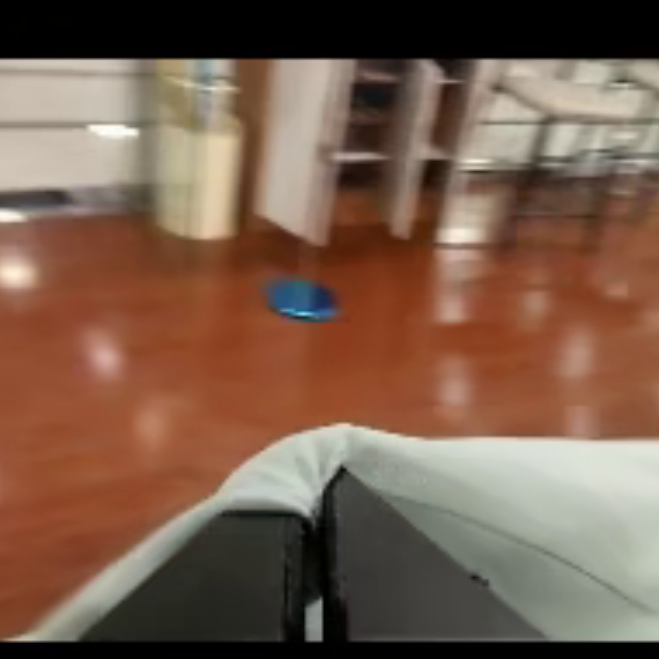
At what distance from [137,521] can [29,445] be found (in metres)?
0.321

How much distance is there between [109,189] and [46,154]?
0.236 m

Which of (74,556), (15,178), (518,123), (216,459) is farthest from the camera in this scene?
(518,123)

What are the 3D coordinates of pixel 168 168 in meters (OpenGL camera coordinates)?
(-0.537, 0.537, -2.794)

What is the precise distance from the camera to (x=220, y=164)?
2.749 m

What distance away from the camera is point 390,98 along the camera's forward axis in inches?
117.54

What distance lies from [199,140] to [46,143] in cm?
51.9

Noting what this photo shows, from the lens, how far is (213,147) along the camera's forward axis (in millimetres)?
2708

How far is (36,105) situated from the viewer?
2.681 metres

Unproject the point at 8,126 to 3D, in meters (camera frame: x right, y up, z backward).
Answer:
(-1.020, 0.646, -2.670)

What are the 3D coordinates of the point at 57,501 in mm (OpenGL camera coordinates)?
(-529, -334, -1602)

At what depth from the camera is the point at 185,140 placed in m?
2.704

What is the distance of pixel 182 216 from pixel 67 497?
142.9cm

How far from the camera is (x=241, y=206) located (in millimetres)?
2921

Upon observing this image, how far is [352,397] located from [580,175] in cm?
211.5

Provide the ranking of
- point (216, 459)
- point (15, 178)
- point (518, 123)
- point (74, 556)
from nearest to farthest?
point (74, 556) → point (216, 459) → point (15, 178) → point (518, 123)

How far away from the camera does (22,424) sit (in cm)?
177.9

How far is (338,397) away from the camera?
2052 millimetres

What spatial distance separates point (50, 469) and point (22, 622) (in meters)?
0.379

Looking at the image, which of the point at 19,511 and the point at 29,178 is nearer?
the point at 19,511

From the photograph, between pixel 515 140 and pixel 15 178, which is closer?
pixel 15 178

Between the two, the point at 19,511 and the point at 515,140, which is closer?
the point at 19,511

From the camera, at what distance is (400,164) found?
9.948ft
